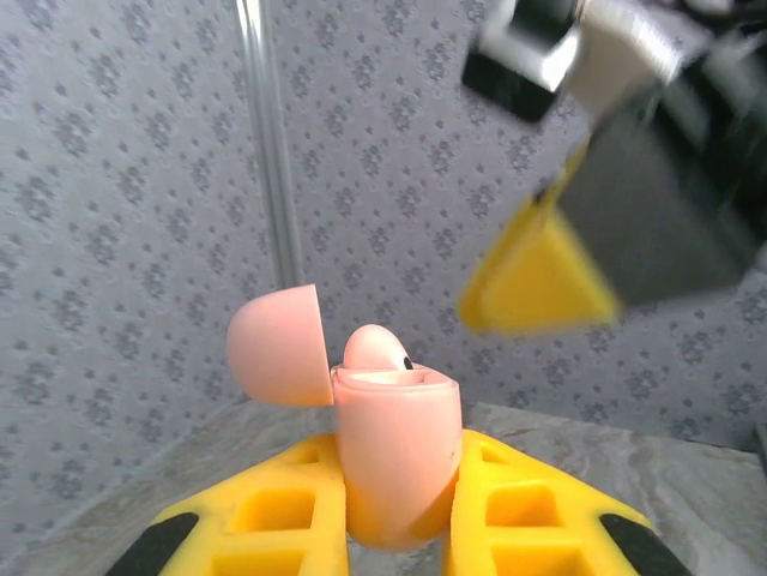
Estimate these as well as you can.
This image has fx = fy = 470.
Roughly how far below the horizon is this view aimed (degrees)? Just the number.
18

